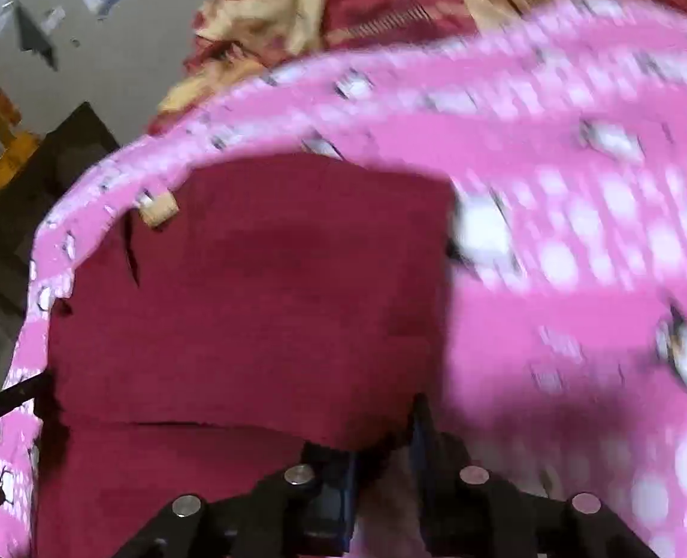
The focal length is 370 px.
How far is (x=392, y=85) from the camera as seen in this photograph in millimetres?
303

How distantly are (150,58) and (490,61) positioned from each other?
149.9 centimetres

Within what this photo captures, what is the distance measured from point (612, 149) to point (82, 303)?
19.17 inches

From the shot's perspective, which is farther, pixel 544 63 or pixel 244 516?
pixel 544 63

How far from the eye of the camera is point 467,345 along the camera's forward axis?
0.518 feet

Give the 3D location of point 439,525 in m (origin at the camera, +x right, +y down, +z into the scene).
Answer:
(0.019, 0.051, 0.062)

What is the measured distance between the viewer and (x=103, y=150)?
5.008 feet

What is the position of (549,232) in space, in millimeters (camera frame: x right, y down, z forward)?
(104, -26, 166)

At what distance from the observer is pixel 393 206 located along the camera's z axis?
0.185 metres

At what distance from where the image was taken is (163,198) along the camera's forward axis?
0.283 m

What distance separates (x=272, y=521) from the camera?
0.199 feet

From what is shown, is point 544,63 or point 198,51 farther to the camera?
point 198,51

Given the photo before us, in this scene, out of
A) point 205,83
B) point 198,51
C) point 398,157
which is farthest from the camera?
point 198,51

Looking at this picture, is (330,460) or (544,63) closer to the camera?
(330,460)

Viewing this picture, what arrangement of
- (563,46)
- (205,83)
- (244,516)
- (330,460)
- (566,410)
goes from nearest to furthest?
(244,516) < (330,460) < (566,410) < (563,46) < (205,83)

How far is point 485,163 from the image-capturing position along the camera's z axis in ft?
0.630

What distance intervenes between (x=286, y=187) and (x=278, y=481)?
0.580 feet

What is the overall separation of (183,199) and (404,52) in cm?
27.6

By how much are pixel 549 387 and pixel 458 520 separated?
98mm

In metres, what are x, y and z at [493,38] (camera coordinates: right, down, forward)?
(0.153, -0.267, 0.313)

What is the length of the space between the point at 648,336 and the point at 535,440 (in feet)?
0.236

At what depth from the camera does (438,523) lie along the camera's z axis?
6.2 centimetres

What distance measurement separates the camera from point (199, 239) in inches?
9.81
